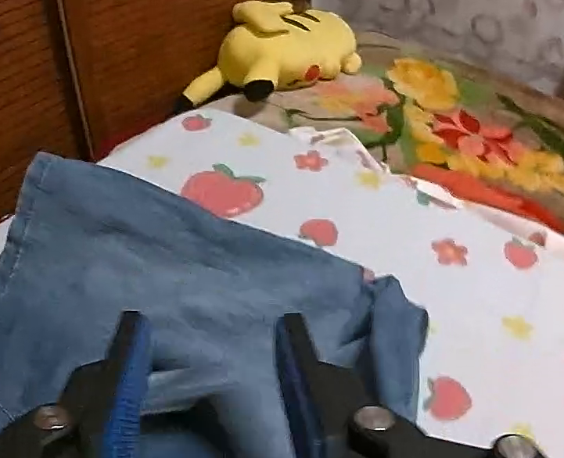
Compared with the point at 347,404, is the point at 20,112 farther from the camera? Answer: yes
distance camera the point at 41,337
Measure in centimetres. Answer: 29cm
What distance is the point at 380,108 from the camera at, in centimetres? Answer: 111cm
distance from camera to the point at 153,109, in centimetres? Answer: 105cm
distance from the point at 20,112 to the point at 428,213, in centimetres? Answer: 70cm
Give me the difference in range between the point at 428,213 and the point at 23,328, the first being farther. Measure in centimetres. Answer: 22cm
